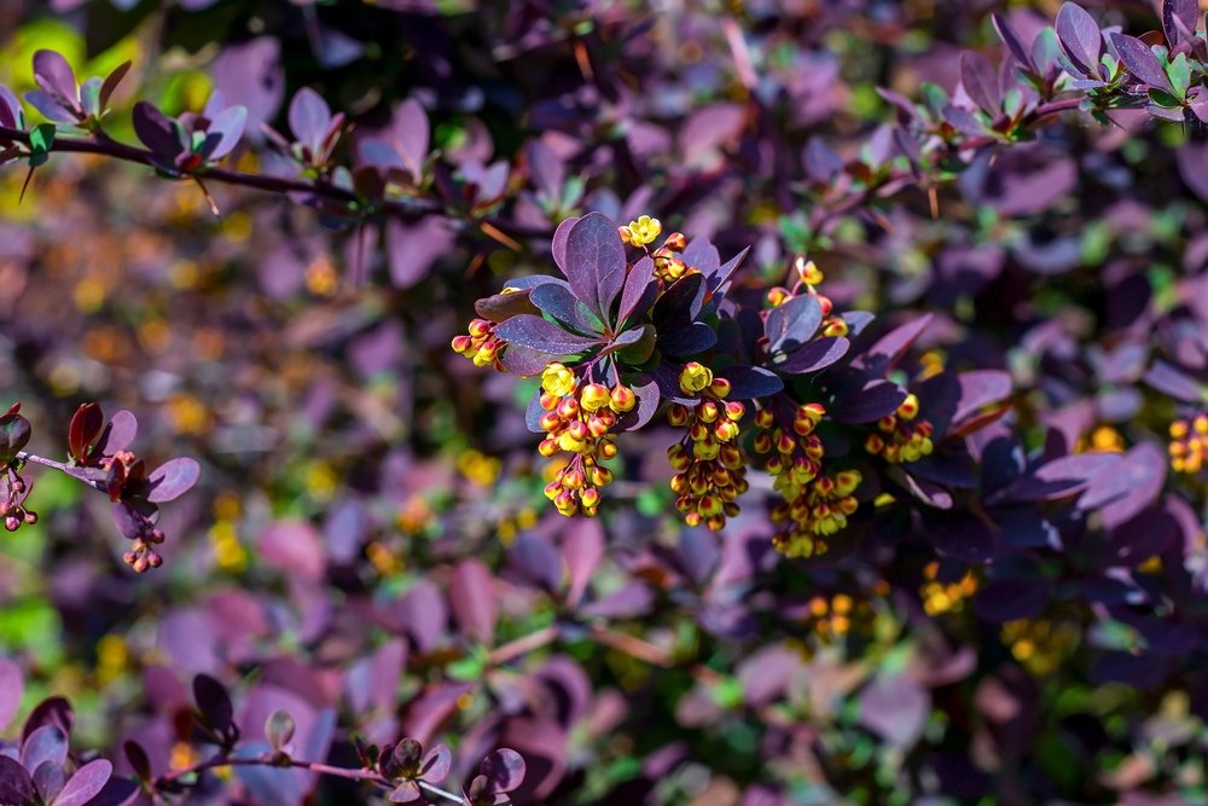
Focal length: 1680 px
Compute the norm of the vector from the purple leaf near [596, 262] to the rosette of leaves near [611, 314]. 1.4 cm
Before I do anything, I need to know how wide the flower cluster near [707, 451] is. 1.8 cm
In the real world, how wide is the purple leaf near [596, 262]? 1.4 cm
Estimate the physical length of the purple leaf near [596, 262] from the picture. 2.6 cm
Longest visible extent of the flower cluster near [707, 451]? 4.0 cm
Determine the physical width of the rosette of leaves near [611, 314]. 5.6 cm
